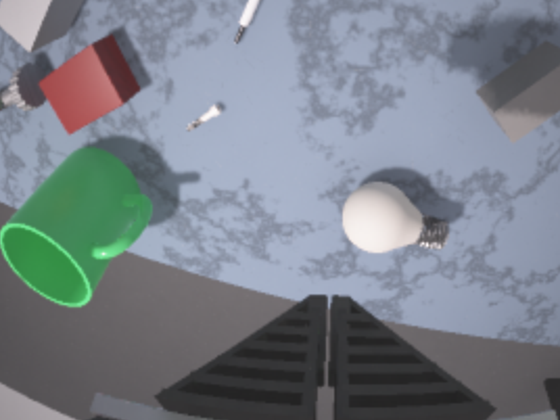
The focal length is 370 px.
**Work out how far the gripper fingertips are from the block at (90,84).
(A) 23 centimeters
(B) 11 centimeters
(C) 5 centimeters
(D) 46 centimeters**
A

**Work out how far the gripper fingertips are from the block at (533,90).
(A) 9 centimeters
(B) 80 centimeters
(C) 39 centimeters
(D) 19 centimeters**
D

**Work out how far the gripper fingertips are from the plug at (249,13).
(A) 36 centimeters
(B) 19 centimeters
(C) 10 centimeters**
B

